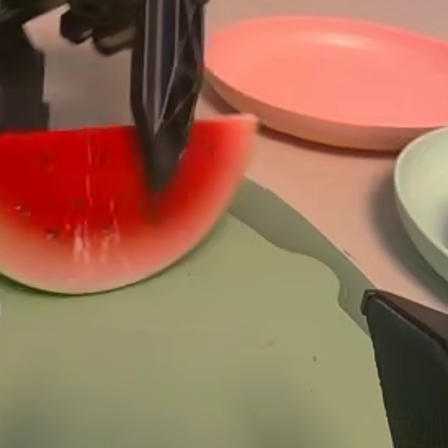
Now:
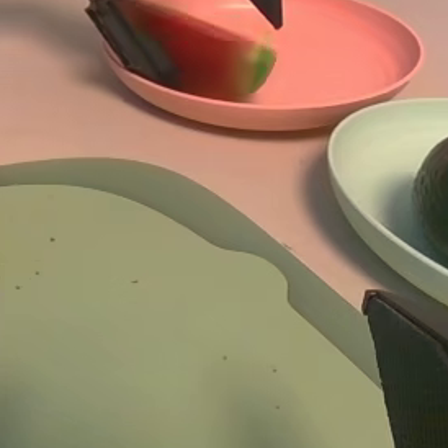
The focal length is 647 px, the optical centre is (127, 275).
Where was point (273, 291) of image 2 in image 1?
[327, 292]
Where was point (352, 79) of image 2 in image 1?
[439, 100]
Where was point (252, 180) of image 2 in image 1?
[324, 191]
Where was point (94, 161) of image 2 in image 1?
hidden
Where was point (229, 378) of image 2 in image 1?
[273, 363]
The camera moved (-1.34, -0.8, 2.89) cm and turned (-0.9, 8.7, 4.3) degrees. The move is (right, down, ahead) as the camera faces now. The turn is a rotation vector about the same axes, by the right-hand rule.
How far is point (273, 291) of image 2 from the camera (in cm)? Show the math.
Same point in image 1: (327, 292)
Lens distortion: small
Without the rotation = (327, 292) rotated by (0.9, -8.7, -4.3) degrees = (224, 270)
Parallax in x = 224 - 273 = -49 px
Pixels from centre = 224 - 127 = 97 px
Depth = (focal length * move right - pixels from centre * move ahead) / parallax = (647 * (-1.34) - 97 * 2.89) / (-49) = (-866.98 - 280.33) / (-49) = -1147.31 / (-49) = 23.4 cm
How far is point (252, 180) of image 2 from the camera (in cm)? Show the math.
Same point in image 1: (324, 191)
Lens distortion: small
Without the rotation = (324, 191) rotated by (0.9, -8.7, -4.3) degrees = (214, 173)
Parallax in x = 214 - 252 = -38 px
Pixels from centre = 214 - 127 = 87 px
Depth = (focal length * move right - pixels from centre * move ahead) / parallax = (647 * (-1.34) - 87 * 2.89) / (-38) = (-866.98 - 251.43) / (-38) = -1118.41 / (-38) = 29.4 cm
